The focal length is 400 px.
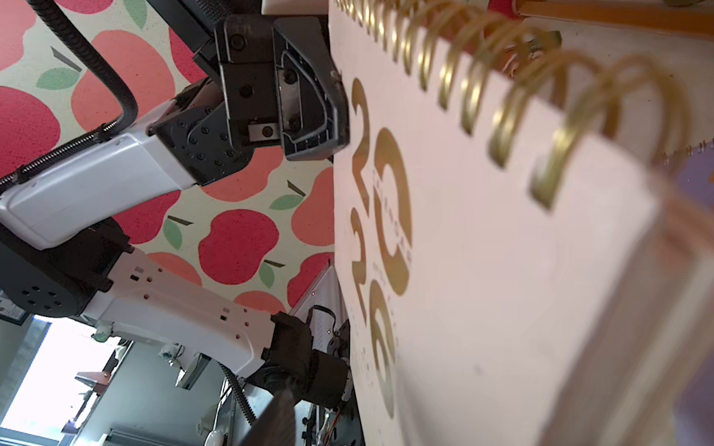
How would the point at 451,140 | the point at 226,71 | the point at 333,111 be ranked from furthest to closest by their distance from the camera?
the point at 226,71, the point at 333,111, the point at 451,140

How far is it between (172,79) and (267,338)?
1.438ft

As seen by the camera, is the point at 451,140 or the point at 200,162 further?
the point at 200,162

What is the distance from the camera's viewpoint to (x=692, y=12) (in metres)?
0.32

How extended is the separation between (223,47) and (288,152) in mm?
51

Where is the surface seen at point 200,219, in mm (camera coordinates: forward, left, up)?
(824, 309, 11)

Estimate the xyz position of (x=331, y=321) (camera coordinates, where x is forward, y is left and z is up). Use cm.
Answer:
(73.2, 4.2, -16.2)

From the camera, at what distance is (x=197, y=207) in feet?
2.66

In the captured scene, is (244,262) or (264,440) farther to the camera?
(244,262)

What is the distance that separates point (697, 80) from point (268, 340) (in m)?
0.52

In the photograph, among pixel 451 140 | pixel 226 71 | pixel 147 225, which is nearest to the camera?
pixel 451 140

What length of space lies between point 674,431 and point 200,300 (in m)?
0.45

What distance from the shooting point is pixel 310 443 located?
0.60 meters

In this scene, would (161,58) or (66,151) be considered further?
(161,58)

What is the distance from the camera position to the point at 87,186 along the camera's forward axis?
1.086 feet

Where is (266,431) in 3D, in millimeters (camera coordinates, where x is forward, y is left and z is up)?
(85, 18, -39)

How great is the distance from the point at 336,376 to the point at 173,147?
39.0cm

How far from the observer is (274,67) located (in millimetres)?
176

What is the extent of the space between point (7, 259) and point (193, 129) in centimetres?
22.9

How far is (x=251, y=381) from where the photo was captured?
0.53 m

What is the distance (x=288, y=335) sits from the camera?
0.54 m

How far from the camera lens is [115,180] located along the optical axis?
1.067 feet

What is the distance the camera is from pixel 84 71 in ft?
2.15
